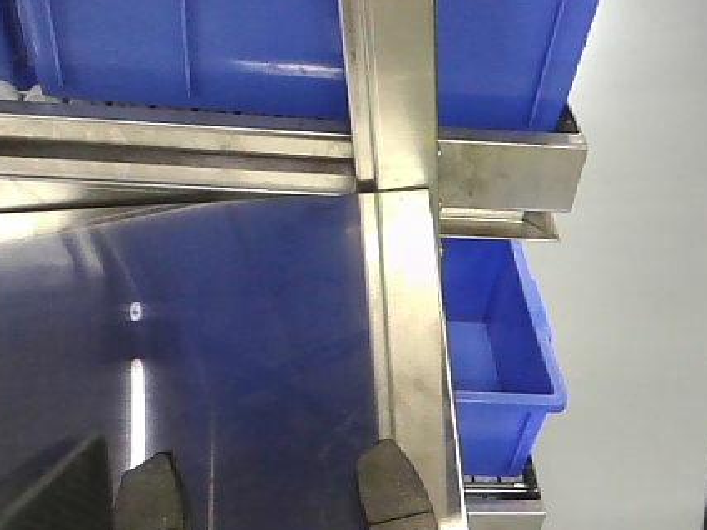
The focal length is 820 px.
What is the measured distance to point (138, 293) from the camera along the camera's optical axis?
56.1 cm

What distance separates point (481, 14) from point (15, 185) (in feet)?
1.24

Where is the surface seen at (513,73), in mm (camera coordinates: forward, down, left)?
(683, -160, -133)

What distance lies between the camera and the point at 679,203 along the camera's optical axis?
195.6 cm

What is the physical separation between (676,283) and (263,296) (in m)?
1.41

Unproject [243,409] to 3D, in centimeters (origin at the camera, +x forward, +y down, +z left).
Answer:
(47.3, 8.3, 6.2)

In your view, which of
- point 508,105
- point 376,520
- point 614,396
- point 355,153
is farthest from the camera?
point 614,396

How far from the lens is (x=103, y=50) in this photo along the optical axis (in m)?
0.67

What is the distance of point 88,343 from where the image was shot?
526 millimetres

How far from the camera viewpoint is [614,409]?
58.40 inches

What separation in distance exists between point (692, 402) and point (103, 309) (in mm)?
1243

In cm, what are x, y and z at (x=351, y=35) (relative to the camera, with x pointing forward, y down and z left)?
(56.6, -15.6, 0.1)

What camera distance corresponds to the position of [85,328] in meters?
0.54

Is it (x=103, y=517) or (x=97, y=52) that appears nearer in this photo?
(x=103, y=517)

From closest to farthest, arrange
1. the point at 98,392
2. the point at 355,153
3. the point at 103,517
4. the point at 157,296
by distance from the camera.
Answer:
1. the point at 103,517
2. the point at 98,392
3. the point at 157,296
4. the point at 355,153

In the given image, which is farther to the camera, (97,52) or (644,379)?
(644,379)

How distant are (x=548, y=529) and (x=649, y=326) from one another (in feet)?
1.76

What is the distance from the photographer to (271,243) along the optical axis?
0.59 metres

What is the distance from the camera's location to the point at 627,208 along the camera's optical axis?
195.3cm

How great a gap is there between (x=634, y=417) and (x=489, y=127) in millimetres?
940

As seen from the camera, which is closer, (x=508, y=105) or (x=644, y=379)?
(x=508, y=105)

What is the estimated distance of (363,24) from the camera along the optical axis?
55.7cm

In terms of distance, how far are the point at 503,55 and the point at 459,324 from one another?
29.45 inches
